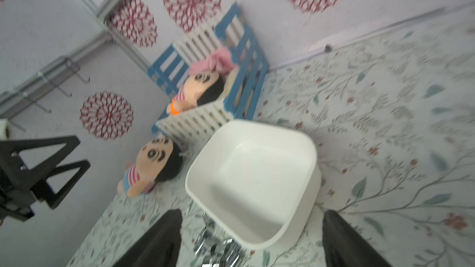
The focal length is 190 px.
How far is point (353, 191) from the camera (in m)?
0.262
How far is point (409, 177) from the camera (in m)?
0.239
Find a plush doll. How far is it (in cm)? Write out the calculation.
Position in the image: (159, 160)
Endpoints: (118, 183), (179, 149)
Span in pixels = sqrt((179 - 118)^2 + (183 - 149)^2) = 70 px
Real span: about 18.3 cm
Distance from the camera = focal length * real span / span in pixels = 190 * 18.3 / 70 = 49.7 cm
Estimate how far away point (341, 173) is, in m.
0.287
